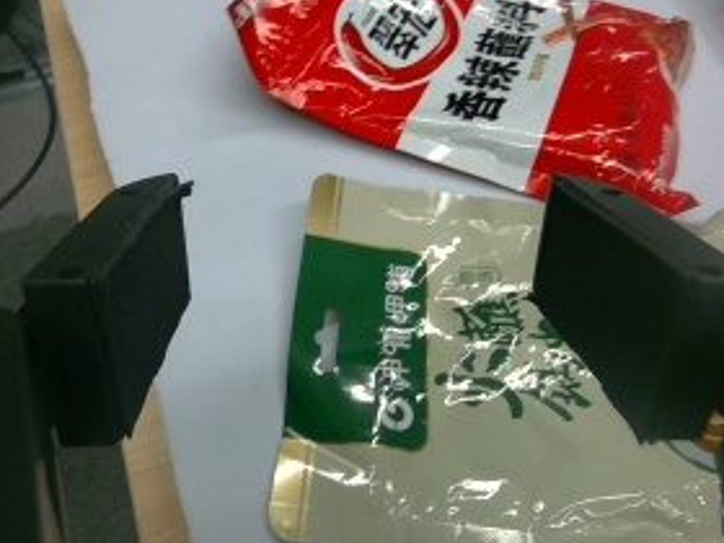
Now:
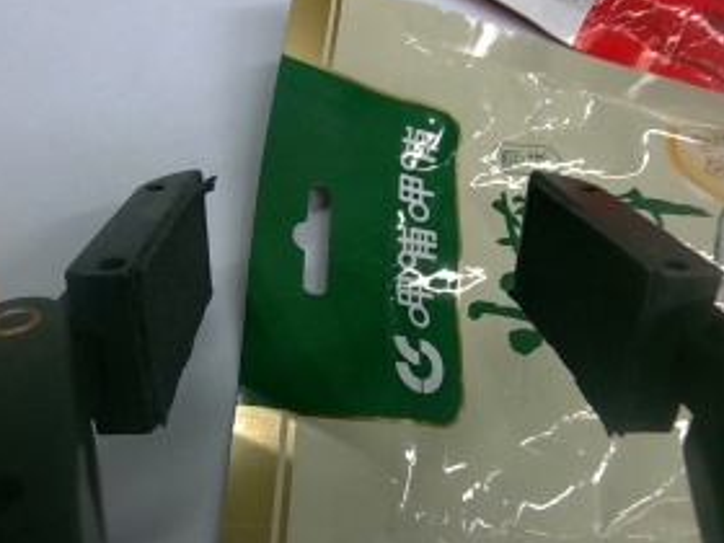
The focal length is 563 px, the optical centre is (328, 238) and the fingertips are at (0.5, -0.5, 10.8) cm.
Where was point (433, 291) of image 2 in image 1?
[409, 367]
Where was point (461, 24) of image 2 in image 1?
[424, 196]
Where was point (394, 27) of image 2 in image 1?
[378, 205]
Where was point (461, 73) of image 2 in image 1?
[427, 227]
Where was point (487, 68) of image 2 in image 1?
[446, 221]
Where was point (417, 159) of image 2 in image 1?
[398, 284]
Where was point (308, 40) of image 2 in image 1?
[320, 223]
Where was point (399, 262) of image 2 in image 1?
[384, 350]
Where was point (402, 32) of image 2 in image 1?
[384, 207]
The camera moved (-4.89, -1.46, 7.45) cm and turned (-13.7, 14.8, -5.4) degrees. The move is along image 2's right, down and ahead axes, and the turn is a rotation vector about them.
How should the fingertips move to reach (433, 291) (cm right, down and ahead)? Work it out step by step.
Match in image 1: (409, 367)
Lens distortion: small
Without the rotation = (409, 367) rotated by (13.7, -14.8, 5.4) degrees = (256, 230)
Shift in x = 256 - 433 = -177 px
Pixels from centre = 256 - 328 = -72 px
Depth = (focal length × move right - pixels from centre × move ahead) / shift = (563 × (-4.89) - (-72) × 7.45) / (-177) = (-2753.07 - (-536.4)) / (-177) = -2216.67 / (-177) = 12.5 cm
Right of the camera = (x - centre x) × depth / focal length = (433 - 328) × 12.5 / 563 = 2.3 cm
Down from the camera = (y - centre y) × depth / focal length = (291 - 238) × 12.5 / 563 = 1.2 cm
Offset = (right, down, depth) - fingertips = (2.3, 1.2, 12.5) - (0.5, -0.5, 10.8) = (1.8, 1.7, 1.7) cm
Would closing now pinch that exact spot? no
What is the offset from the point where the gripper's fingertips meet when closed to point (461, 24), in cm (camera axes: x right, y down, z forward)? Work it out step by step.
Match in image 1: (424, 196)
Lens distortion: small
Without the rotation = (424, 196) rotated by (13.7, -14.8, 5.4) degrees = (288, 59)
Shift in x = 288 - 461 = -173 px
Pixels from centre = 288 - 328 = -40 px
Depth = (focal length × move right - pixels from centre × move ahead) / shift = (563 × (-4.89) - (-40) × 7.45) / (-173) = (-2753.07 - (-298)) / (-173) = -2455.07 / (-173) = 14.2 cm
Right of the camera = (x - centre x) × depth / focal length = (461 - 328) × 14.2 / 563 = 3.4 cm
Down from the camera = (y - centre y) × depth / focal length = (24 - 238) × 14.2 / 563 = -5.4 cm
Offset = (right, down, depth) - fingertips = (3.4, -5.4, 14.2) - (0.5, -0.5, 10.8) = (2.9, -4.9, 3.4) cm
Would closing now pinch that exact spot? no
